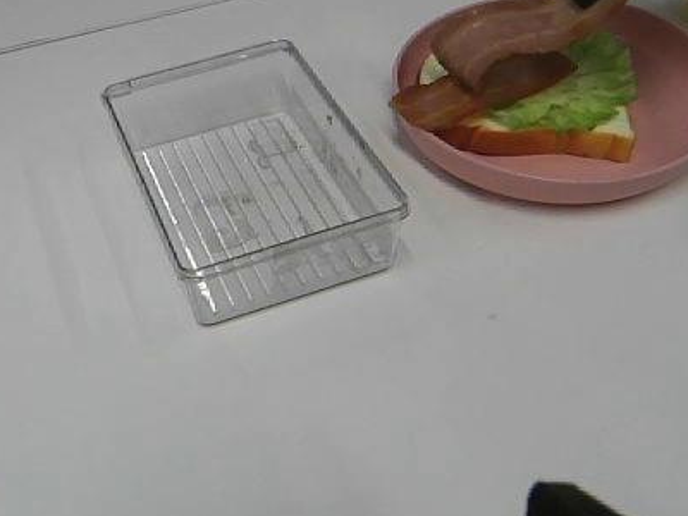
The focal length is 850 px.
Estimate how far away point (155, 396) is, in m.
0.445
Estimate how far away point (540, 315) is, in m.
0.464
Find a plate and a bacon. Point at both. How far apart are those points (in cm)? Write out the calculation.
Plate: at (678, 112), depth ≈ 55.5 cm
Bacon: at (434, 105), depth ≈ 53.6 cm
Gap in the image plane ≈ 16.1 cm
Depth gap = 55.5 − 53.6 = 1.9 cm
Distance = √(gap in the image plane² + depth gap²) = √(16.1² + 1.9²) = 16.2 cm
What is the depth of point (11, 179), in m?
0.574
